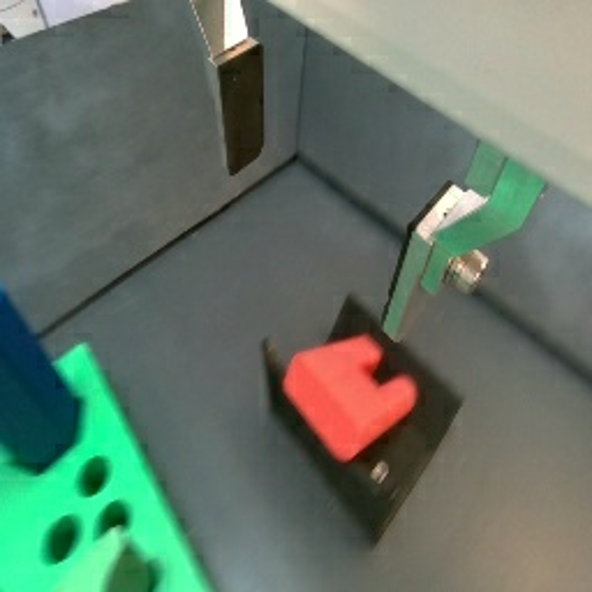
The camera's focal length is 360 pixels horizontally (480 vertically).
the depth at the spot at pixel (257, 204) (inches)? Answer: roughly 18.9 in
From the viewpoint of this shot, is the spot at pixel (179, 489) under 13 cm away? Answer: no
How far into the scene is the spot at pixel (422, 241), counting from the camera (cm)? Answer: roughly 10.6 cm
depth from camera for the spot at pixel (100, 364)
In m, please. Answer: roughly 0.358 m
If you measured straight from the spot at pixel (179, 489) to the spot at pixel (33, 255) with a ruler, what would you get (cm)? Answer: roughly 24.2 cm
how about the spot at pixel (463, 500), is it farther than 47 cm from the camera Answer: no
